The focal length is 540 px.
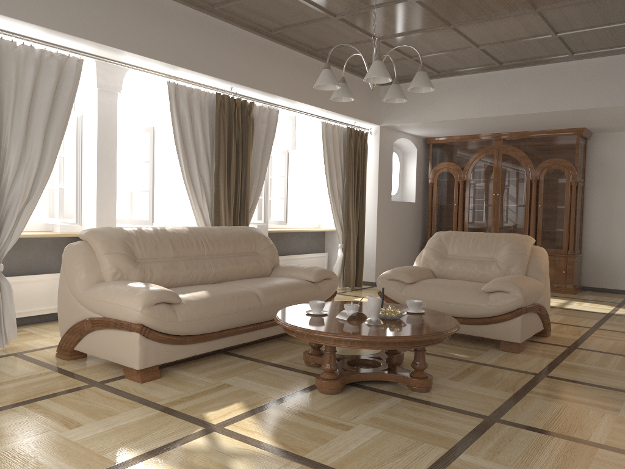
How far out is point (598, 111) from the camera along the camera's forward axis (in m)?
6.28

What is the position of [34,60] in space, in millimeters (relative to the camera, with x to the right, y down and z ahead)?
(-2031, -1273, 3955)

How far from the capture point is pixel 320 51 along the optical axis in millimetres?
6195

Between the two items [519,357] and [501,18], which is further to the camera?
[501,18]

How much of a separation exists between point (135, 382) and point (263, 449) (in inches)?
47.5

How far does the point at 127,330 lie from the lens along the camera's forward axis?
3242 mm

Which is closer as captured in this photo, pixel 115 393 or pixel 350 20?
pixel 115 393

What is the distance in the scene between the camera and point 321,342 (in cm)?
302

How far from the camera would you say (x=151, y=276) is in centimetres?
383

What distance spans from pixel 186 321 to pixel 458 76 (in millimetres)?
5169

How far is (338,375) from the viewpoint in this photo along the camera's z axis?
3.16 metres

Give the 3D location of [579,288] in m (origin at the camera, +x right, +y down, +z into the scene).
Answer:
(3.82, 0.77, 7.74)

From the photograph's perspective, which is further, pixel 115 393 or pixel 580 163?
pixel 580 163

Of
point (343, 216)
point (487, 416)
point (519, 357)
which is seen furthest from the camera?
point (343, 216)

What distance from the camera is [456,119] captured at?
708 centimetres

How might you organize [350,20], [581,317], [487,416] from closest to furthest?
[487,416]
[350,20]
[581,317]

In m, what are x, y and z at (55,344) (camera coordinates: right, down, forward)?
(-1.93, 0.83, 4.06)

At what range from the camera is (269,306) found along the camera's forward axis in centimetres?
406

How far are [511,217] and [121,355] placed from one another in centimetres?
637

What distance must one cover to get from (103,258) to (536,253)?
360 centimetres

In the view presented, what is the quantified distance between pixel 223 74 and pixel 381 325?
3.19 meters

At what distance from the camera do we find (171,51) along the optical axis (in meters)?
4.73

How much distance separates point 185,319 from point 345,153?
446 cm
